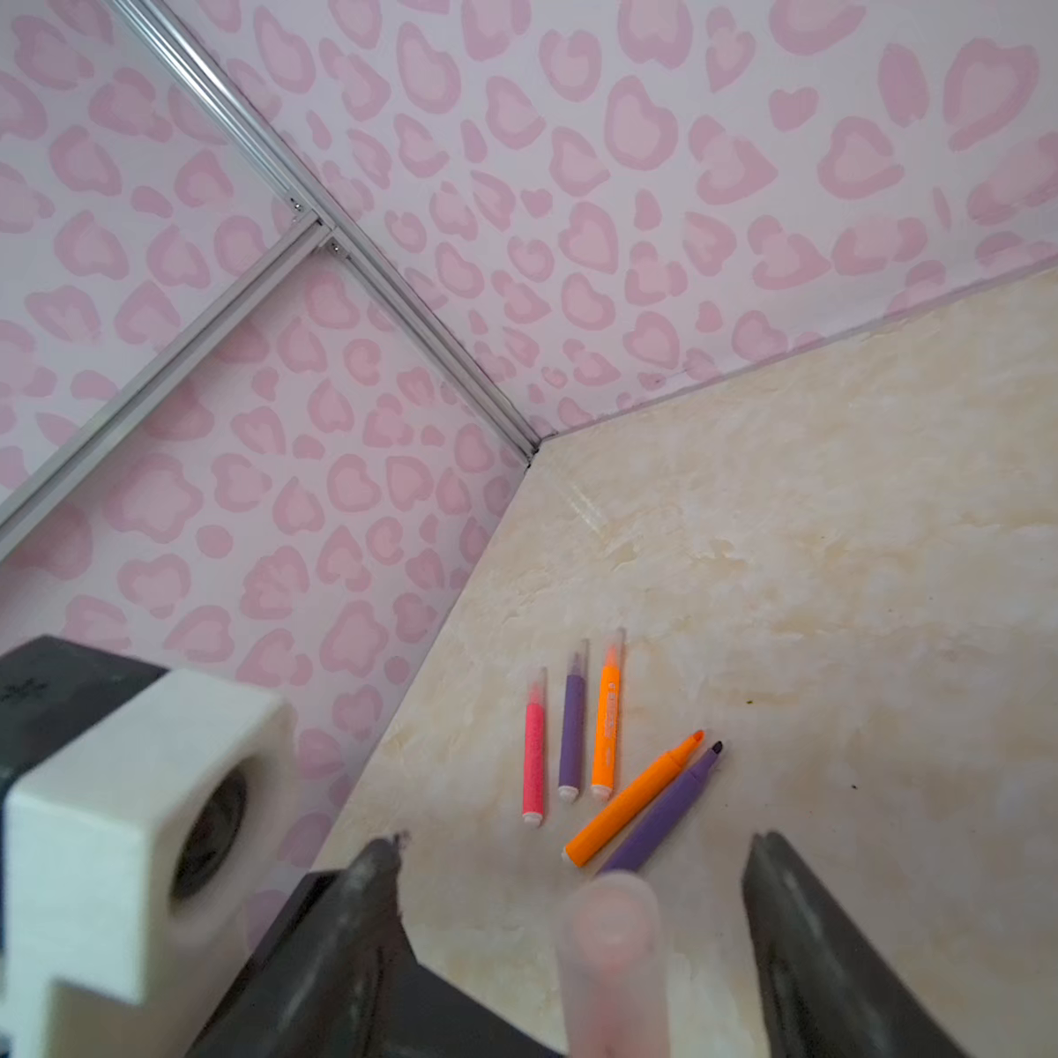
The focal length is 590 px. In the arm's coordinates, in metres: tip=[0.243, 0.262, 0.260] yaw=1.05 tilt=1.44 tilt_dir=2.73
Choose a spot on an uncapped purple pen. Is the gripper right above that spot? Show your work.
Uncapped purple pen: pixel (662, 816)
Where the gripper would land: below the image
Gap right in the image ≈ -0.114 m
Gap up in the image ≈ 0.151 m
Image right, in the arm's axes = (cos(yaw), sin(yaw)) = (cos(1.05), sin(1.05)) = (0.498, 0.867)
Image up, in the arm's axes = (-sin(yaw), cos(yaw)) = (-0.867, 0.498)
Move = gap right × image right + gap up × image up = -0.114 × (0.498, 0.867) + 0.151 × (-0.867, 0.498) = (-0.188, -0.024) m
New position = tip + move = (0.243, 0.262) + (-0.188, -0.024) = (0.055, 0.238) m
Length of the move = √((-0.188)² + (-0.024)²) = 0.190 m
Lined up (within 0.02 m)? 0.190 ≥ 0.02, so no
